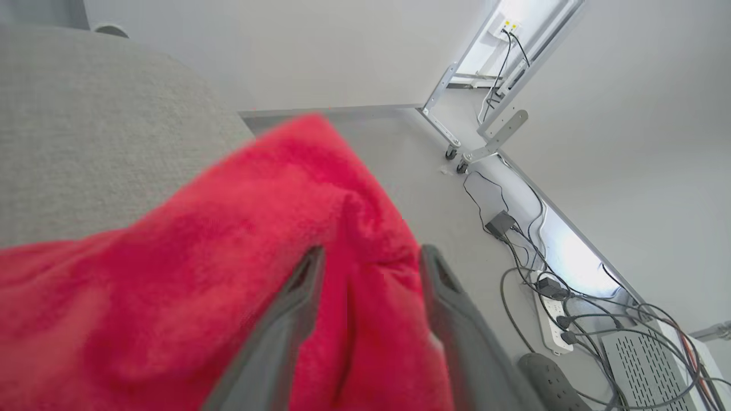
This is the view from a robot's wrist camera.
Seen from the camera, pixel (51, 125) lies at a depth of 17.9 centimeters.
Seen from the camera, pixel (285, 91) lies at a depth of 61.8 centimeters.
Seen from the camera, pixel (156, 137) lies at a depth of 20.6 centimeters.
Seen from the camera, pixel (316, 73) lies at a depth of 63.5 centimeters.
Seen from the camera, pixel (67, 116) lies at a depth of 18.8 centimeters.
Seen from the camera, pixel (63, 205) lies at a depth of 15.2 centimeters.
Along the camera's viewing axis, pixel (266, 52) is 52.1 centimeters out.
